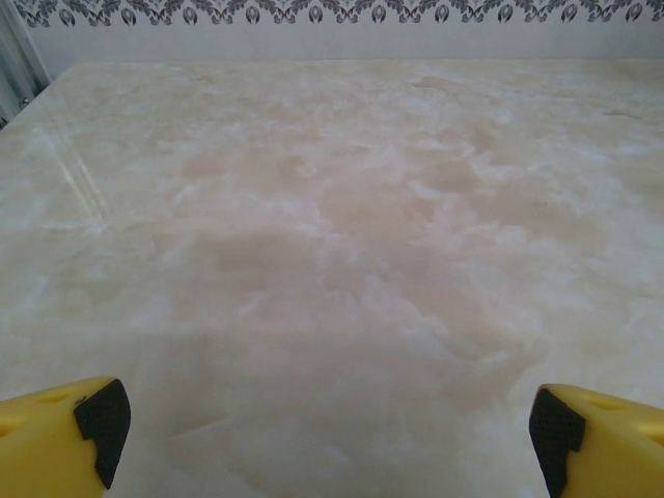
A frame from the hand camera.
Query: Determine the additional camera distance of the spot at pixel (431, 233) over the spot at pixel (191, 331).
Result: That's about 43 millimetres.
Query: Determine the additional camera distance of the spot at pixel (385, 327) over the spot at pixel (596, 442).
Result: That's about 123 millimetres.
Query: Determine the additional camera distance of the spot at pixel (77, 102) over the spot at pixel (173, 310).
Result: That's about 159 millimetres.
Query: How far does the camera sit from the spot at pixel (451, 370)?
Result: I'd estimate 179 millimetres.
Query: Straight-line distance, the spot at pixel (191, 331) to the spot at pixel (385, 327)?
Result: Somewhere around 93 millimetres.
